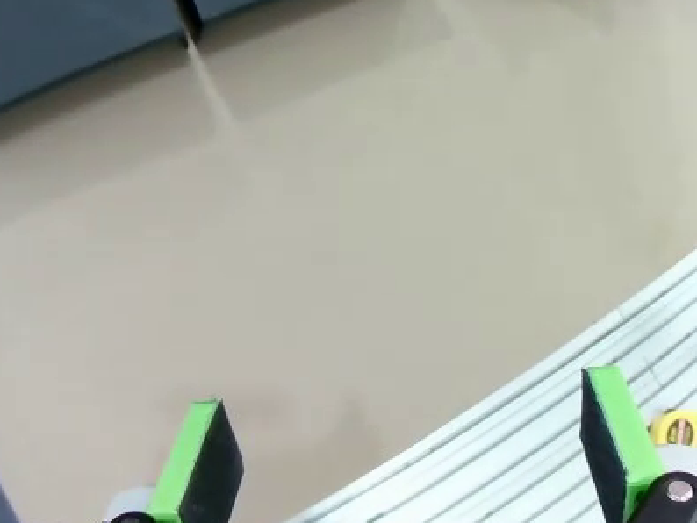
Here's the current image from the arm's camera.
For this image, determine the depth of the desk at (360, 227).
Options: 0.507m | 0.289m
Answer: 0.507m
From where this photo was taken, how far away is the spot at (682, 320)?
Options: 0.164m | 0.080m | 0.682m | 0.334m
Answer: 0.682m
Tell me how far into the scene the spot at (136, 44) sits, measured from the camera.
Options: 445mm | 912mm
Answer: 445mm
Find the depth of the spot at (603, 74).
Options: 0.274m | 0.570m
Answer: 0.570m
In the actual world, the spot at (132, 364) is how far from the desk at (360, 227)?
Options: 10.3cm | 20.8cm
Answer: 20.8cm
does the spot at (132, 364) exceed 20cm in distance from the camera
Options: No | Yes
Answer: Yes
